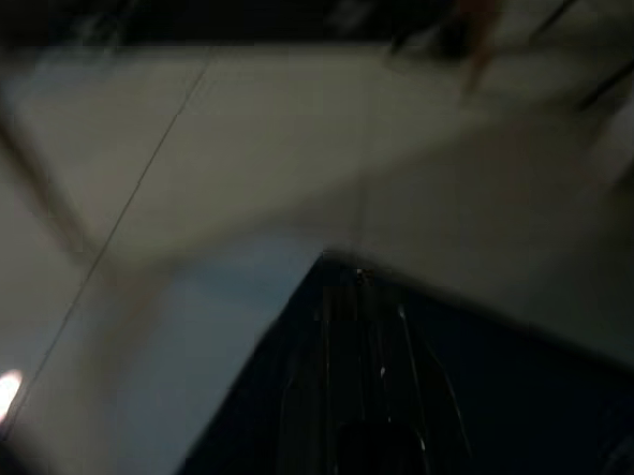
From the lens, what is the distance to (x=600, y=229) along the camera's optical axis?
96.9 cm

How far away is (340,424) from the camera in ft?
0.219

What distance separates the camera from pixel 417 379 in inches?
2.76

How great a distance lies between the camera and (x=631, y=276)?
905mm

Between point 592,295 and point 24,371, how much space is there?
117.1 centimetres

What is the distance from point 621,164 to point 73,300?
130.5 cm

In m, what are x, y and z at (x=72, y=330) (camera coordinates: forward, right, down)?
(0.949, -0.521, 0.199)

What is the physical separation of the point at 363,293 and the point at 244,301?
866 millimetres

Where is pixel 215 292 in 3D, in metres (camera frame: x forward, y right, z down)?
(0.953, -0.218, 0.118)

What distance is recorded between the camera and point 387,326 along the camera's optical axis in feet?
0.264

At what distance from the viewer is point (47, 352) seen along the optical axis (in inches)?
36.60

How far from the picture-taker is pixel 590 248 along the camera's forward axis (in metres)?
0.946

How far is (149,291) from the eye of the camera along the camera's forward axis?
38.12 inches

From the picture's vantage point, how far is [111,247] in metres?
1.058

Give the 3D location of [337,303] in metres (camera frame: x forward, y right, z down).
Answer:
(0.091, 0.004, 0.014)

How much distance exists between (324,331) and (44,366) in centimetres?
102.8

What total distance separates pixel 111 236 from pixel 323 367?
3.679ft
